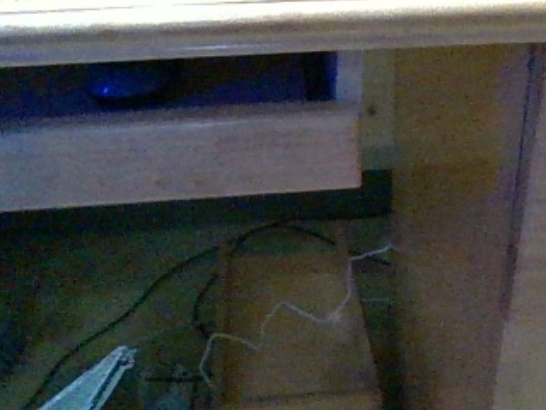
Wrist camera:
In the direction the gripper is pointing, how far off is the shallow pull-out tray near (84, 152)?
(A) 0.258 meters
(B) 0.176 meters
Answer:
A
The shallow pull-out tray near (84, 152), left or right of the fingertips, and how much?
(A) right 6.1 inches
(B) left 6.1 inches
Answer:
B
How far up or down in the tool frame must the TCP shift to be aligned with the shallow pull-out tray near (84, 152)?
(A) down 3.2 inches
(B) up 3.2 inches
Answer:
A
